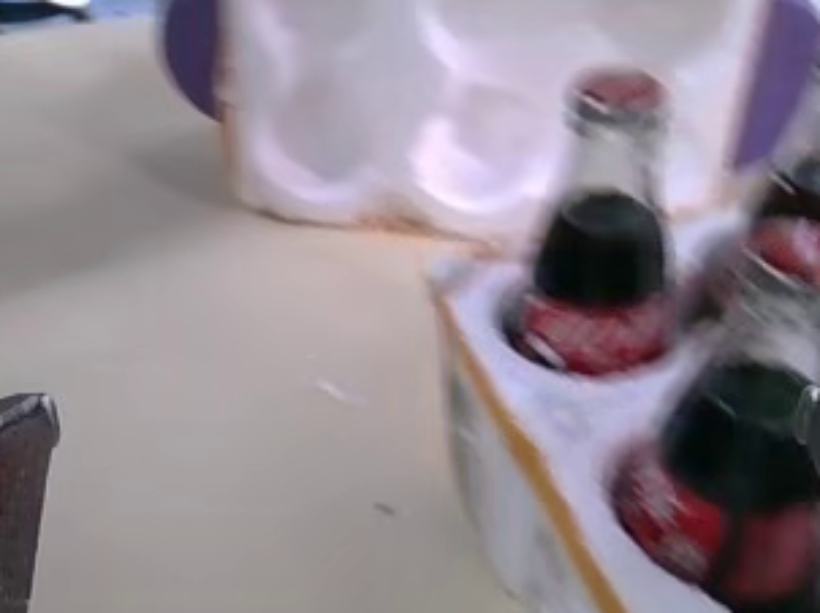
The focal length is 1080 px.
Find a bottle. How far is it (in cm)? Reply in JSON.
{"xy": [595, 315], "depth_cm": 34.9}
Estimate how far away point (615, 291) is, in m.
0.346
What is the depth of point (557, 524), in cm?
32.5
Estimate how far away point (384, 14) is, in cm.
51.4
